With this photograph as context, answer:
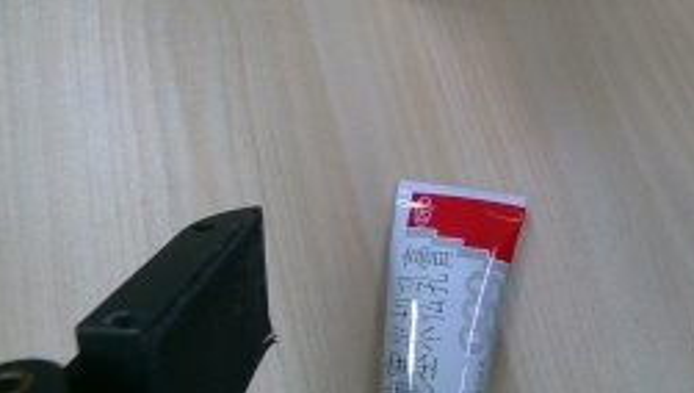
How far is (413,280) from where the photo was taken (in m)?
0.142

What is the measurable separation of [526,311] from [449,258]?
2.9cm

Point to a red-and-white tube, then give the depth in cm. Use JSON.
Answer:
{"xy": [441, 350], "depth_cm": 13.4}

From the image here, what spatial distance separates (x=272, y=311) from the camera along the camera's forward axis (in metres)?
0.155

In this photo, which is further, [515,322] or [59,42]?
[59,42]

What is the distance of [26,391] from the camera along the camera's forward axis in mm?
68

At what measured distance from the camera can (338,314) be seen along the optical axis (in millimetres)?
154

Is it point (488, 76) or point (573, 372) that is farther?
point (488, 76)

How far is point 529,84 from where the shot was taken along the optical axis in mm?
171

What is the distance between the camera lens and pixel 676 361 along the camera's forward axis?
0.148 metres

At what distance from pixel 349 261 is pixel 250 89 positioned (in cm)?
5.6

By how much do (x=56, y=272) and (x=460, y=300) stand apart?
0.330 ft

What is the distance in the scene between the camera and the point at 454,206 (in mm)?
149

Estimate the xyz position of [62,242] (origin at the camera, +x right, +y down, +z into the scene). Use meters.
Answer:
(-0.071, 0.012, 0.162)

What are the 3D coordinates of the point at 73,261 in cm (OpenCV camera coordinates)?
(-6.8, 1.6, 16.0)

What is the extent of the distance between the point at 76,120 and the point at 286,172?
5.8 centimetres

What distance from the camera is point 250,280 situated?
0.094 m
